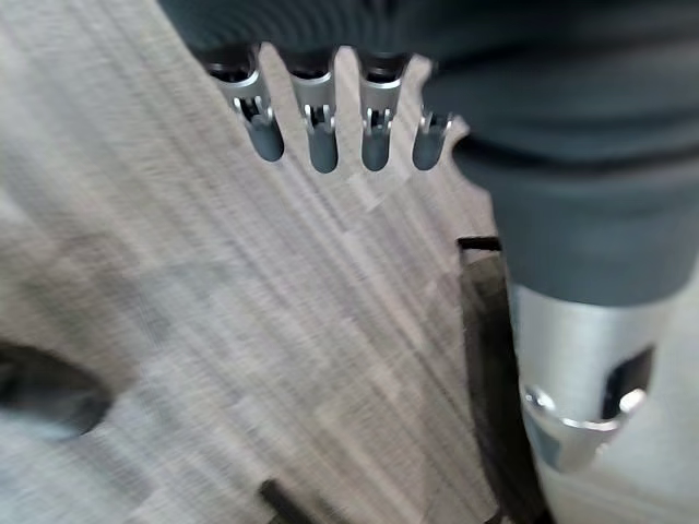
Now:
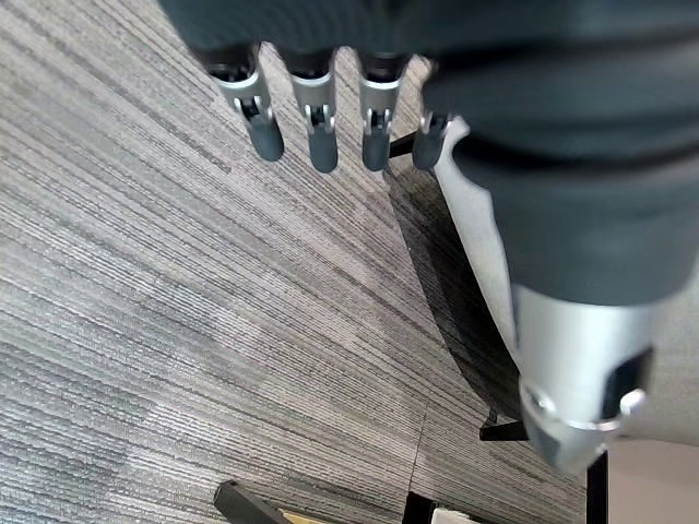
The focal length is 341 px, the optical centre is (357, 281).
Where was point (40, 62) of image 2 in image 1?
hidden
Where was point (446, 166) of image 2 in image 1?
hidden
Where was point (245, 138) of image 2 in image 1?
[368, 207]
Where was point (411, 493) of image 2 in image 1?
out of view
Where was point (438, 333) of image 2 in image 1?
[473, 415]
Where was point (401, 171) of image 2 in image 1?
[482, 260]
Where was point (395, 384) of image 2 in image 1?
[422, 449]
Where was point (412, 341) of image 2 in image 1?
[448, 414]
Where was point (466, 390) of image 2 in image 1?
[483, 479]
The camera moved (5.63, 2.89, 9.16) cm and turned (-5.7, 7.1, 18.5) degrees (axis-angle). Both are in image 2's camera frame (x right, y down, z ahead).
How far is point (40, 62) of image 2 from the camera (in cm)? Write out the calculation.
In image 1: hidden, so can't triangulate
Estimated depth ≈ 35.4 cm
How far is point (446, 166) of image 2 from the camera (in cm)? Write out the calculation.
In image 1: hidden, so can't triangulate
Estimated depth ≈ 50.8 cm
